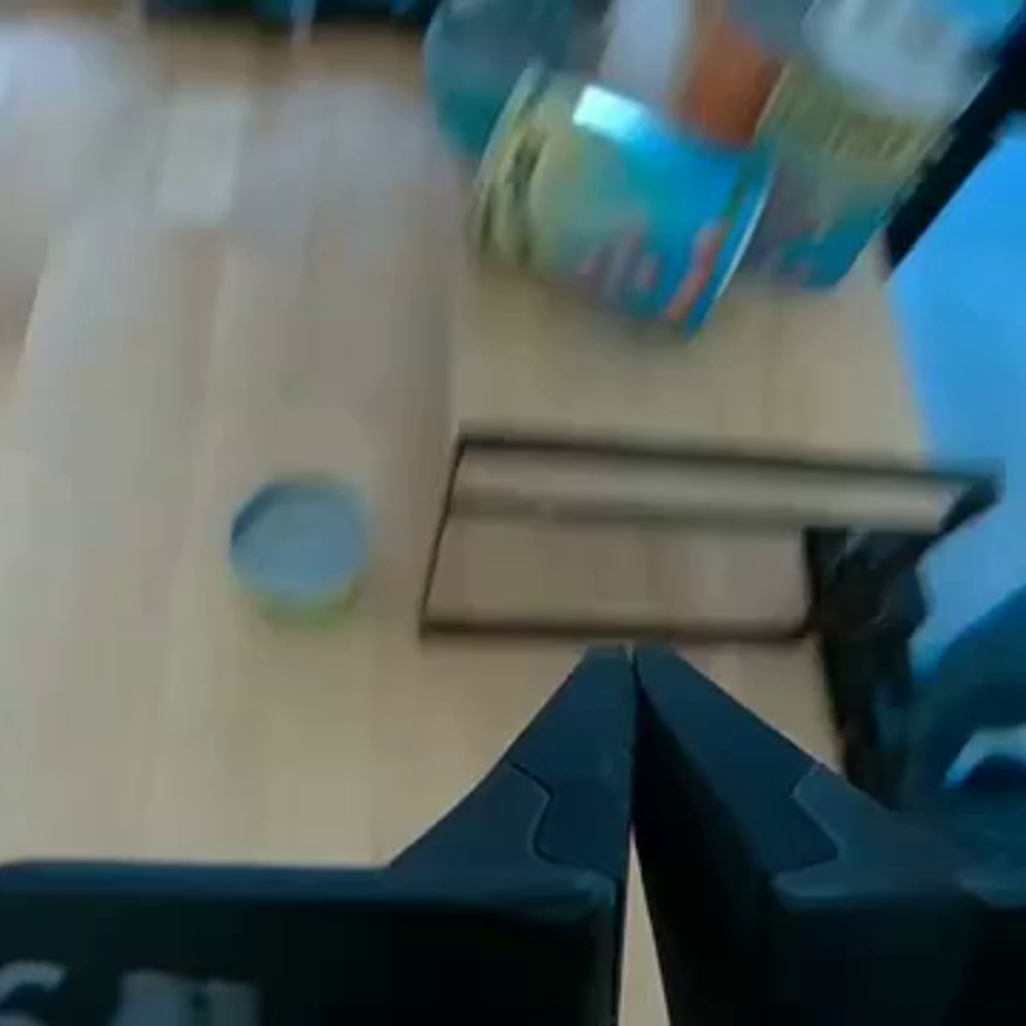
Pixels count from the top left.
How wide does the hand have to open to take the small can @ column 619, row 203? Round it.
0.07 m
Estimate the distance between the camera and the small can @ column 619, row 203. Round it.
0.33 m
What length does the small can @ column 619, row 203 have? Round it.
0.10 m
